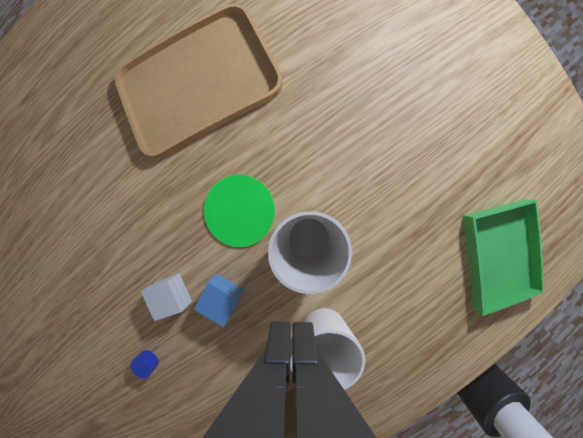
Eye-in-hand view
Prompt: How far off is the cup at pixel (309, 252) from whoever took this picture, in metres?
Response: 0.396 metres

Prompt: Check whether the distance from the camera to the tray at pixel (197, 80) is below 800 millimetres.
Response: Yes

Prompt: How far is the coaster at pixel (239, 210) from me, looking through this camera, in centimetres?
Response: 39.5 centimetres

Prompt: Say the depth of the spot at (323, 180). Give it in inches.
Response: 15.5 inches

